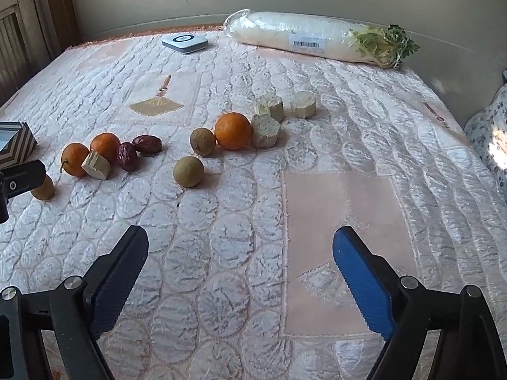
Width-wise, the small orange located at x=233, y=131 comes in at 3 centimetres.
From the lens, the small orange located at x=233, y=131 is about 22 centimetres away.
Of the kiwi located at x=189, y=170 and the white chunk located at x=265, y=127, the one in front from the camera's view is the kiwi.
